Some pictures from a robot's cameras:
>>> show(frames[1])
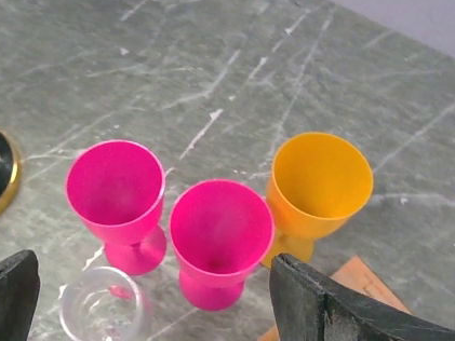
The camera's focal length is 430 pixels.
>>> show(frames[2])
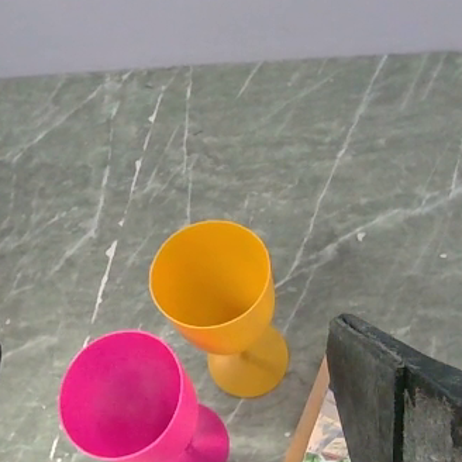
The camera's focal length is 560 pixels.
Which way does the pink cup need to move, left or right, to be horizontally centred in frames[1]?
Right
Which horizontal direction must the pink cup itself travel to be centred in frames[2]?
Right
